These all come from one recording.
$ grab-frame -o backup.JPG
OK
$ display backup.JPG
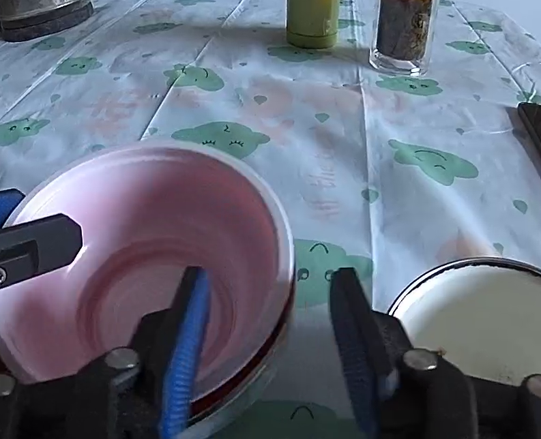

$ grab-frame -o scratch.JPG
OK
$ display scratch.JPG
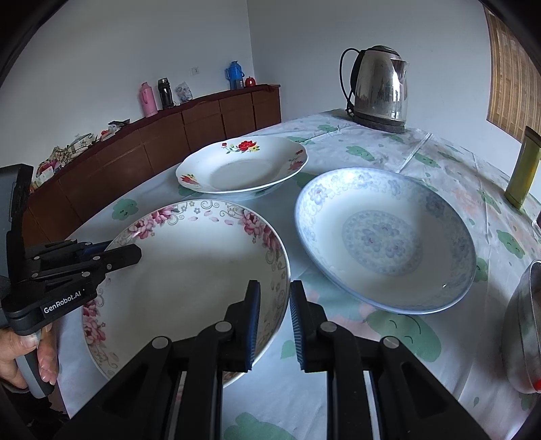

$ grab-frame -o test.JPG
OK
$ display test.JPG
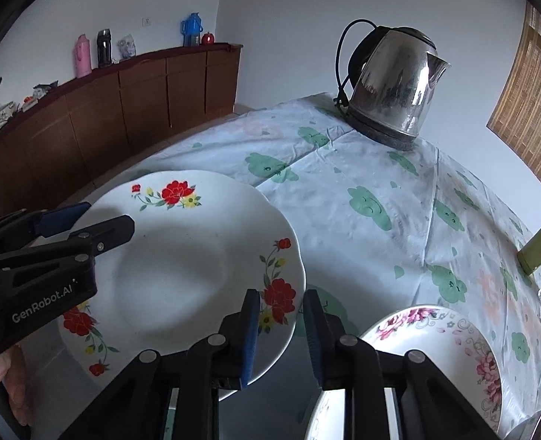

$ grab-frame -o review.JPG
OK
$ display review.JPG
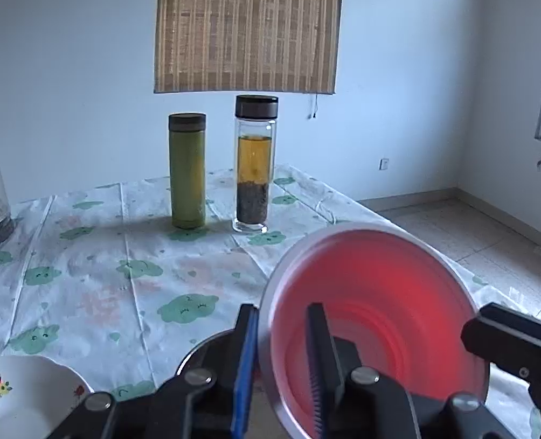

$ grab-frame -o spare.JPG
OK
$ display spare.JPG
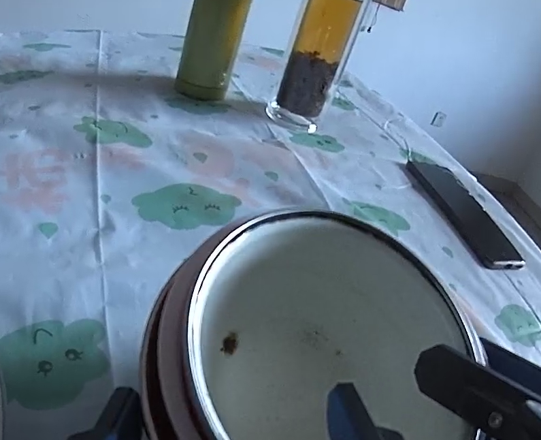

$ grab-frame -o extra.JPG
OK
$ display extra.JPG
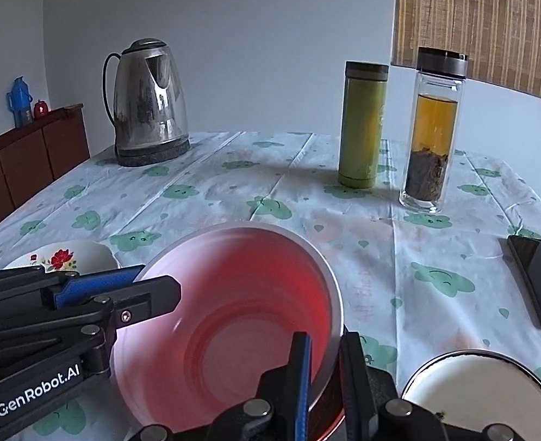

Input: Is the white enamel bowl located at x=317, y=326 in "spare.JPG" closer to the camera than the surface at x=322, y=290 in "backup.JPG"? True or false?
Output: true
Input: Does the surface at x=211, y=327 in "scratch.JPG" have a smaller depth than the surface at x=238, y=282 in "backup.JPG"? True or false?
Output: true
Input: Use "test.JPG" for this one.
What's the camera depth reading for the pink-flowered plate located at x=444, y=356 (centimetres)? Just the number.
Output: 11.5
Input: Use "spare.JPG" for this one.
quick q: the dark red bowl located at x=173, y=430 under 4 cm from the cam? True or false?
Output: false
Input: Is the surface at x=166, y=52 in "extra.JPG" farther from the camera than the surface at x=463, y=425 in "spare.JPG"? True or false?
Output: true
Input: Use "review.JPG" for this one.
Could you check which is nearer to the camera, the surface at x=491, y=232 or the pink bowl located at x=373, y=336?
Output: pink bowl located at x=373, y=336
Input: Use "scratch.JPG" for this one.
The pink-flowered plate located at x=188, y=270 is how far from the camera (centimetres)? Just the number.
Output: 16.6
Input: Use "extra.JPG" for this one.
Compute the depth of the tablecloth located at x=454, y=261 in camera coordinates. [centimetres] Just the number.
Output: 31.8
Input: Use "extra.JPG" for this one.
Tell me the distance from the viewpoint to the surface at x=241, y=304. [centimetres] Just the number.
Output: 18.2
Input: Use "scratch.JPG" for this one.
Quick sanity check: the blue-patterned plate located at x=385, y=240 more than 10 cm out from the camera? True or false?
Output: true
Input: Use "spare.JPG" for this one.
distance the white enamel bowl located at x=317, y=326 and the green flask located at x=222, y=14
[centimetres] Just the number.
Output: 34.2
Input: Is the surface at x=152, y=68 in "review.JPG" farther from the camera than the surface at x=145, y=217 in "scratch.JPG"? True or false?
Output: true
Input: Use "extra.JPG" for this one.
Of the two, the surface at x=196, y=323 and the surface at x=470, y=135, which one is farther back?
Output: surface at x=470, y=135
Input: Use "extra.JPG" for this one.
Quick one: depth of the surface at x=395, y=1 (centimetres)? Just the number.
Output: 136.8
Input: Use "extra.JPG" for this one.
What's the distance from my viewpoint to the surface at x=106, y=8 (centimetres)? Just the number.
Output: 172.9
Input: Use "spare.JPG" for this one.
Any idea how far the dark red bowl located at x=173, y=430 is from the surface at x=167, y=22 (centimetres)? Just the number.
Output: 176.0
